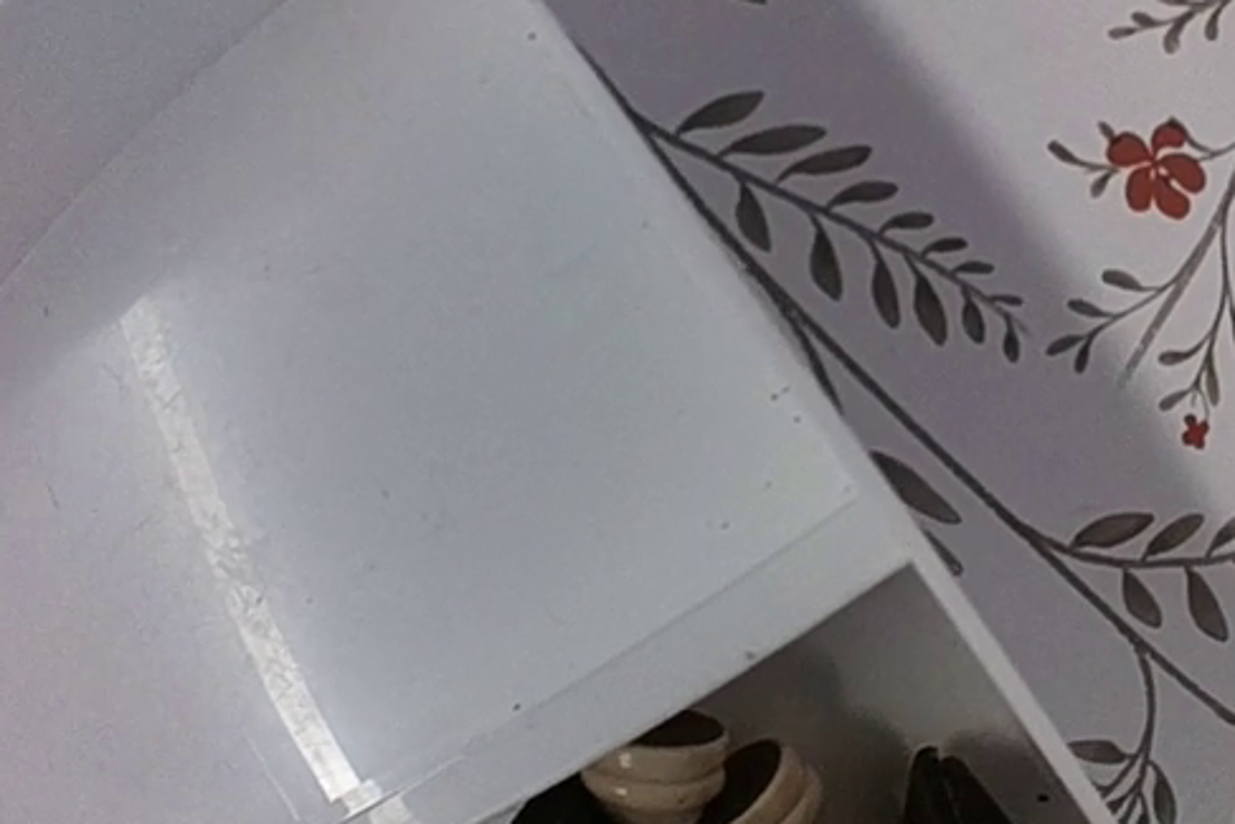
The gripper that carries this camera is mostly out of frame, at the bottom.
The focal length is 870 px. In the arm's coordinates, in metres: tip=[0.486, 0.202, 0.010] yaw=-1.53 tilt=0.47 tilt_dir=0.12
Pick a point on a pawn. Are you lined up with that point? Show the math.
Pawn: at (655, 782)
Going straight down, the gripper lands at: (753, 802)
Offset right in the picture ≈ -0.009 m
Offset up in the picture ≈ 0.009 m
Picture right, in the arm's axes = (cos(yaw), sin(yaw)) = (cos(-1.53), sin(-1.53)) = (0.041, -0.999)
Picture up, in the arm's axes = (-sin(yaw), cos(yaw)) = (0.999, 0.041)
Move = offset right · picture right + offset up · picture up = -0.009 · (0.041, -0.999) + 0.009 · (0.999, 0.041) = (0.009, 0.009) m
Goal = tip + move = (0.486, 0.202) + (0.009, 0.009) = (0.495, 0.211) m
Distance to move = √(0.009² + 0.009²) = 0.013 m
Lined up (within 0.02 m)? 0.013 < 0.02, so yes
